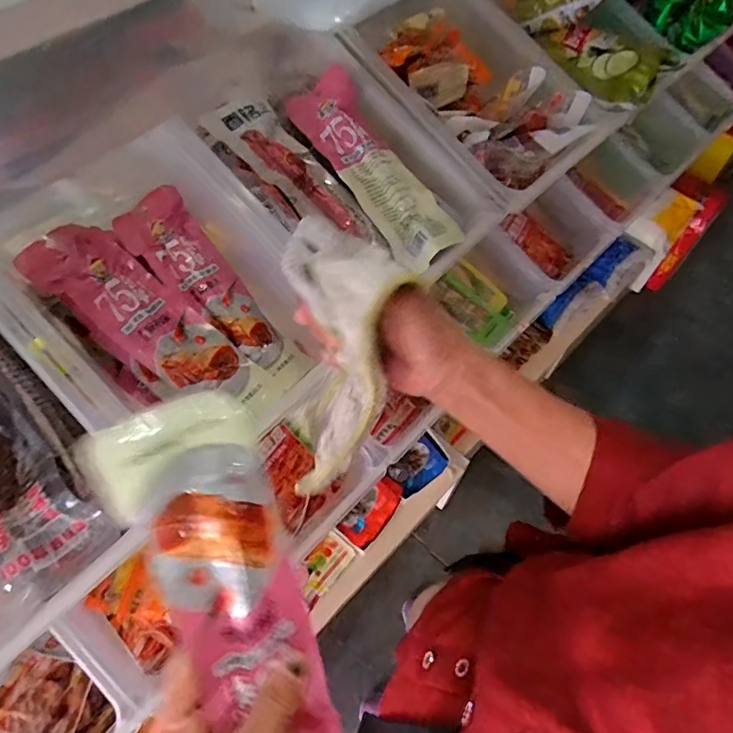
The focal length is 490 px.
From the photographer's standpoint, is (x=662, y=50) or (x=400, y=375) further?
(x=662, y=50)

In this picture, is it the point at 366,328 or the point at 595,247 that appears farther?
the point at 595,247

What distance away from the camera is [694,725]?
0.177 metres

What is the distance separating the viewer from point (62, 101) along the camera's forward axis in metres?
0.236

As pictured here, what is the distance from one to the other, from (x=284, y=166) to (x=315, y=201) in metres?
0.047

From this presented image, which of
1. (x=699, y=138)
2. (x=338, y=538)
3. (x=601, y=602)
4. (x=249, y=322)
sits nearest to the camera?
(x=601, y=602)

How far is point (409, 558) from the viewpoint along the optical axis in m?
1.214

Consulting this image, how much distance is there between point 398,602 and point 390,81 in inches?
43.00

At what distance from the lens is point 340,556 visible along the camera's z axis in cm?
90.8

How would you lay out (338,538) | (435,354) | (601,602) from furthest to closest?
(338,538) > (435,354) > (601,602)

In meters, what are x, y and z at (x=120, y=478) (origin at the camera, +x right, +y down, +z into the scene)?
(-0.120, 0.054, 0.240)

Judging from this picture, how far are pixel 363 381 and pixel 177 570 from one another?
0.466 ft

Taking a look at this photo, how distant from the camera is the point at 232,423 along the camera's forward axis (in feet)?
0.904

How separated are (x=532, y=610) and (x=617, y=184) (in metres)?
1.113

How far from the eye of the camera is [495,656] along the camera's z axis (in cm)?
27.6

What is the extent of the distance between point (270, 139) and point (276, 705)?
47.3 centimetres

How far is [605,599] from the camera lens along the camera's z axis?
260mm

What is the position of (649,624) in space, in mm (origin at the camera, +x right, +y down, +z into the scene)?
(131, 119, 227)

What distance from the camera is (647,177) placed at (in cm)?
109.1

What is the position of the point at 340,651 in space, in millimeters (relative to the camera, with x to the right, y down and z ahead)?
(-60, 646, 1117)

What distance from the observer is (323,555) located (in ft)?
2.969

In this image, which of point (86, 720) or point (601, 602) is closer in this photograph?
point (601, 602)

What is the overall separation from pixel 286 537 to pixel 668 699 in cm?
19.1
